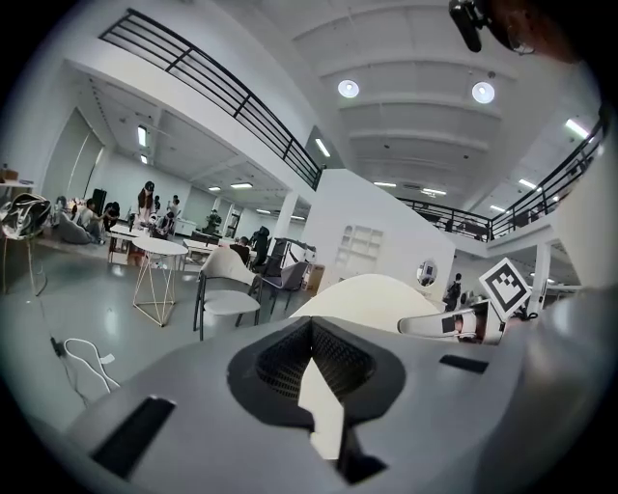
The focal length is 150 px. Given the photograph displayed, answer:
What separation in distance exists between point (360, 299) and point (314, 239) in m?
3.888

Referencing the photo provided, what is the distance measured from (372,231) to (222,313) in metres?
3.391

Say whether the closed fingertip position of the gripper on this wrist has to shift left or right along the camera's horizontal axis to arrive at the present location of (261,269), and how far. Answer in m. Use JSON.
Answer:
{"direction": "left", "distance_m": 0.812}

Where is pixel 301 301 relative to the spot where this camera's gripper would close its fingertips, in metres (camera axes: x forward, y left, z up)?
(2.612, 0.141, -1.009)

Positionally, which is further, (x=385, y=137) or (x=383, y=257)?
(x=385, y=137)

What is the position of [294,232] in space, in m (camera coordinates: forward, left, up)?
(6.534, 0.659, 0.668)

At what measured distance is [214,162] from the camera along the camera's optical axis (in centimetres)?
335.7

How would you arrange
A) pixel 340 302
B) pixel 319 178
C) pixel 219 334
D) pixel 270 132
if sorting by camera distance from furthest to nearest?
pixel 319 178 → pixel 270 132 → pixel 219 334 → pixel 340 302

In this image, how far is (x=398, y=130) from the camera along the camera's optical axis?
3.943 m

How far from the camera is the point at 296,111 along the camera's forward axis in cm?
318.1

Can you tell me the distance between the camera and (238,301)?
105.0cm

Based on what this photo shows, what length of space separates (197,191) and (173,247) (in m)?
5.760

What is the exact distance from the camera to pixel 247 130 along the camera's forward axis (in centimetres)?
215.6

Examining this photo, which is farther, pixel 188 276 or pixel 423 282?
pixel 423 282

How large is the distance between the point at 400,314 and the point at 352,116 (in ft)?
20.810

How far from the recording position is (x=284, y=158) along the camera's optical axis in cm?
326.1

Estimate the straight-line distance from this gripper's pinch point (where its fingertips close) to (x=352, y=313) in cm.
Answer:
12.9

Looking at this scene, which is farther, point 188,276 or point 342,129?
point 342,129

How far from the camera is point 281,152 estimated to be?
3244 mm

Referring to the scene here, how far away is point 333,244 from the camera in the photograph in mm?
3790

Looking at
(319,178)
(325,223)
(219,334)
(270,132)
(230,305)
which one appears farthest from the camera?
(319,178)

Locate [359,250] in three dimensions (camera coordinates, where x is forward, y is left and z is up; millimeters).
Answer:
(3443, -1242, -88)

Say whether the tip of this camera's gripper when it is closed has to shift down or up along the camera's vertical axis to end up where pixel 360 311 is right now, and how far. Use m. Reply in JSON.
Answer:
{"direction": "down", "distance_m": 0.048}

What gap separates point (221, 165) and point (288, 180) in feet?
6.336

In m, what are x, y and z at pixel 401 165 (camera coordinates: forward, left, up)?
(5.669, -4.343, 3.830)

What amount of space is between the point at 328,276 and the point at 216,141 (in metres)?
3.824

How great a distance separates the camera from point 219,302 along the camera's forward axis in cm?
90.9
